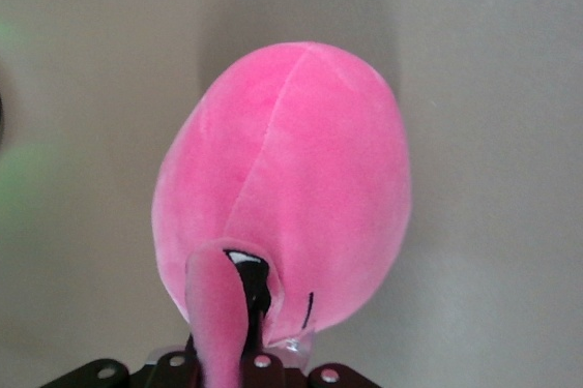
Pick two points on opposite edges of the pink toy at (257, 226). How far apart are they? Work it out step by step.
Real size ~ 13.6 cm
Endpoints: (173, 144), (348, 315)
Apparent size = sqrt((348 - 173)**2 + (315 - 144)**2) = 245 px
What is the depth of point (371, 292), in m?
0.23
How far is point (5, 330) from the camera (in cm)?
55.5
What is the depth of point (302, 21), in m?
0.28
